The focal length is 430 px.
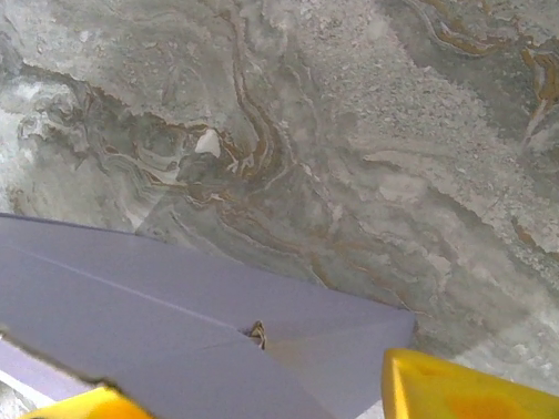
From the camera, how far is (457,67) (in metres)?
0.216

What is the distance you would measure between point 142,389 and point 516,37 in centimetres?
22.1

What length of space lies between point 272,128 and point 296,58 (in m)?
0.045

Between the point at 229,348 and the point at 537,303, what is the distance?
153 millimetres

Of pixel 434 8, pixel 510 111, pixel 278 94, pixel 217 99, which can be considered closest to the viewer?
pixel 510 111

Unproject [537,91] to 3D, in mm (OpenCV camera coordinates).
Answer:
(121, -56, 196)

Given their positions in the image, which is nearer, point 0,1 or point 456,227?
point 456,227

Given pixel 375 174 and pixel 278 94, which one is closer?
pixel 375 174

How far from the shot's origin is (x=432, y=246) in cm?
21.1

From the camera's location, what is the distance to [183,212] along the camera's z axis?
29.4 centimetres

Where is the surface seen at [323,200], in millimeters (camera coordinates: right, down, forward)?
(25, -5, 244)

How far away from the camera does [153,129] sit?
1.045 ft

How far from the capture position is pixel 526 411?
0.063 meters

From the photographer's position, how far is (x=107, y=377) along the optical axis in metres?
0.075

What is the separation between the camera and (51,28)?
0.402m

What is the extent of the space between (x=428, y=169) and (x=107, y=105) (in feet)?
0.842

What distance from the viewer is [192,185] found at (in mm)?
293

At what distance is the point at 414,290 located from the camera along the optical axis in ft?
0.697

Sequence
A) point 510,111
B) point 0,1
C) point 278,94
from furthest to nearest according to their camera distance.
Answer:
point 0,1 → point 278,94 → point 510,111

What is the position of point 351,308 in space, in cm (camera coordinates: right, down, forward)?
(3.1, 4.3, 18.9)

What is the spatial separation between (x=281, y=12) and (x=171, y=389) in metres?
0.255

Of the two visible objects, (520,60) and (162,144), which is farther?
(162,144)

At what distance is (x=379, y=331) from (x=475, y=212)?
7.9 cm
